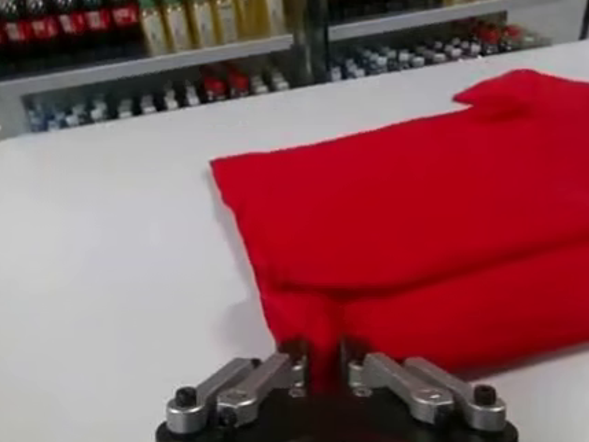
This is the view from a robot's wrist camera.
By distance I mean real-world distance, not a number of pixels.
Calculate the distance from point (39, 2) to point (482, 372). Tell me briefly.
approx 1.417 m
Would you say point (19, 103) or point (522, 228) is farther from the camera? Answer in a sentence.
Point (19, 103) is farther.
How far are point (19, 103) and point (309, 282) from each other? Tell me briefly.
Around 1.564 m, point to point.
Measure the straight-line distance from point (522, 228) to point (13, 44). Answer in a sentence.
It comes to 1.400 m.
So how far away from us is point (537, 232) in this picture? Answer in a sentence.
Point (537, 232) sits about 0.313 m away.
How far does point (39, 2) lie from the point of view of this shot? Answer in a sentence.
Point (39, 2) sits about 1.220 m away.
Is point (13, 44) or point (309, 282) the nearer one? Answer in a sentence.
That would be point (309, 282).
